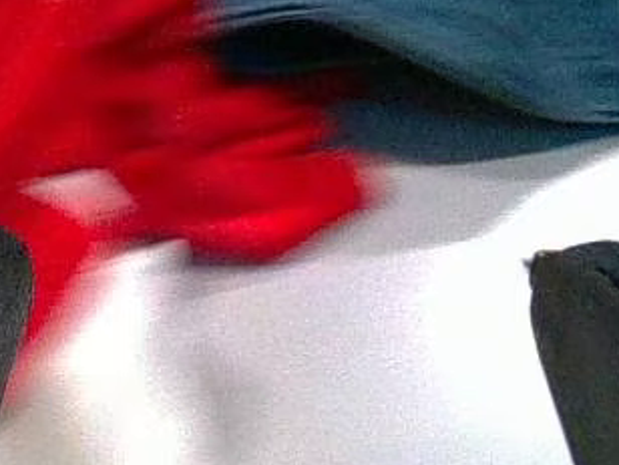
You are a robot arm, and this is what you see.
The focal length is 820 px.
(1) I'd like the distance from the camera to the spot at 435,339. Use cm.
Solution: I'd estimate 21.1 centimetres.
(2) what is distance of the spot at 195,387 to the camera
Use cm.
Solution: About 20.1 centimetres from the camera.
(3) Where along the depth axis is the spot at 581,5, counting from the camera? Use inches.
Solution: Around 11.7 inches.
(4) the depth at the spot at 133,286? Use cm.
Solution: I'd estimate 18.1 centimetres.
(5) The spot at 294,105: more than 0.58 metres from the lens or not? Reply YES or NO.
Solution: NO.
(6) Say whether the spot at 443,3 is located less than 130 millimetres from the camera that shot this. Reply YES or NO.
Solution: NO.
